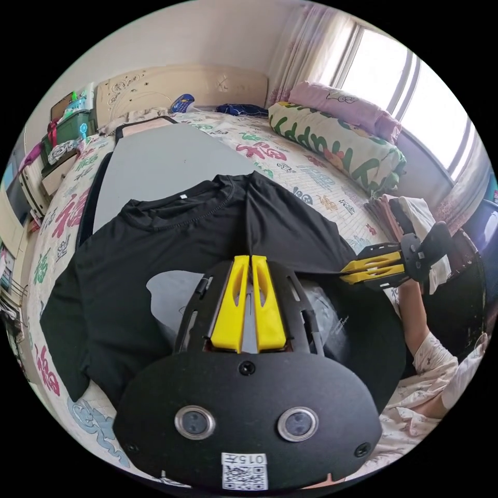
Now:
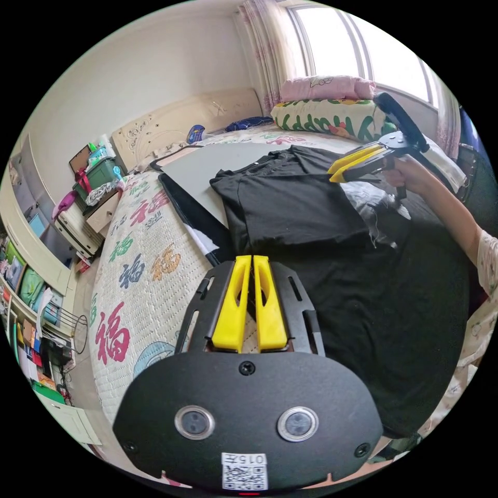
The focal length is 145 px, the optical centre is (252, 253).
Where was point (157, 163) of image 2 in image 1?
[123, 130]
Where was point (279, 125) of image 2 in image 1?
[271, 125]
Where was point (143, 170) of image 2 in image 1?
[108, 133]
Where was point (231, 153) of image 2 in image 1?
[183, 151]
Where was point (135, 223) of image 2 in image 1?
[55, 235]
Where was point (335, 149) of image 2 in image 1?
[315, 189]
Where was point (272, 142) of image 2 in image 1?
[243, 149]
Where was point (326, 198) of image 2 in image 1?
hidden
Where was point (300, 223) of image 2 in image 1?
hidden
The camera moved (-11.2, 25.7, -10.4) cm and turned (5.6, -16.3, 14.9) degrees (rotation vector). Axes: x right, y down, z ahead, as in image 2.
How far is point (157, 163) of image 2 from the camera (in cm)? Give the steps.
Same point in image 1: (123, 130)
Lens distortion: too large to triangulate
Depth ≈ 120.3 cm
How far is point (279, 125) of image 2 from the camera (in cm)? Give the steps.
Same point in image 1: (271, 125)
Lens distortion: too large to triangulate
Depth ≈ 118.6 cm
